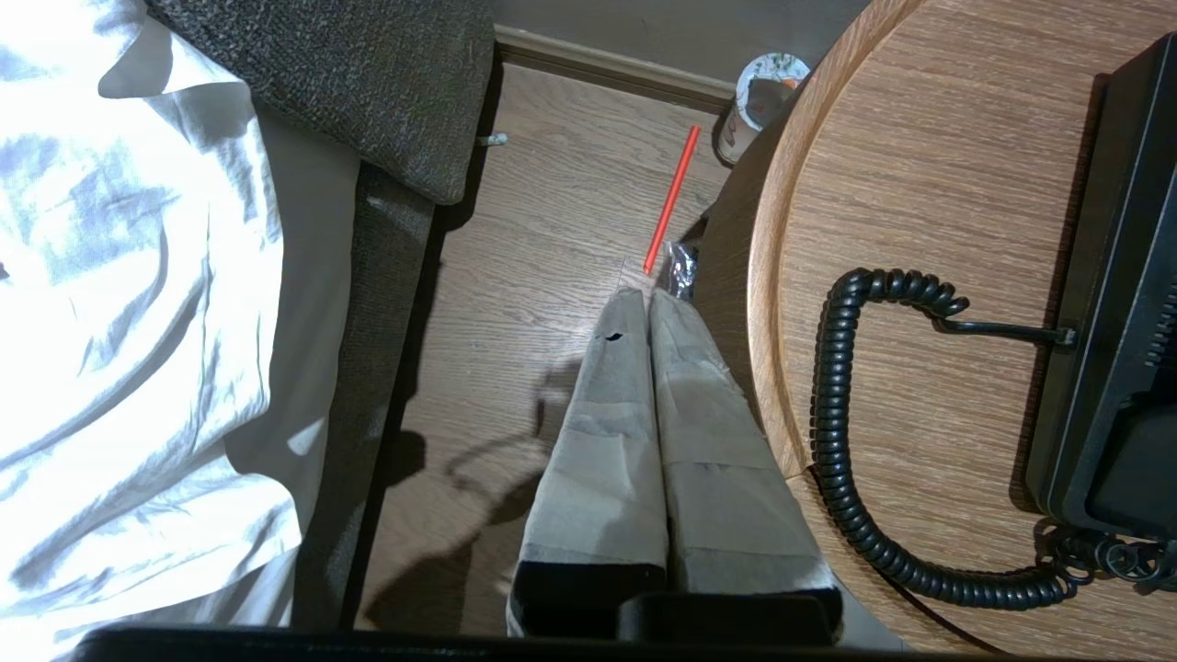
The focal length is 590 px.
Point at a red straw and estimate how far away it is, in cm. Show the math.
Pixel: (672, 198)
Edges: (645, 273), (697, 125)
Span in the image = √((697 − 645)² + (273 − 125)²) = 157 px
Physical span ≈ 24.2 cm
Distance from the camera = focal length × physical span ÷ span in the image = 590 × 24.2 ÷ 157 = 90.9 cm
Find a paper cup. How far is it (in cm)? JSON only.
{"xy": [758, 100], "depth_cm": 71.5}
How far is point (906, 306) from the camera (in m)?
0.289
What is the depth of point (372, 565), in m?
0.912
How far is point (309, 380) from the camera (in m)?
0.501
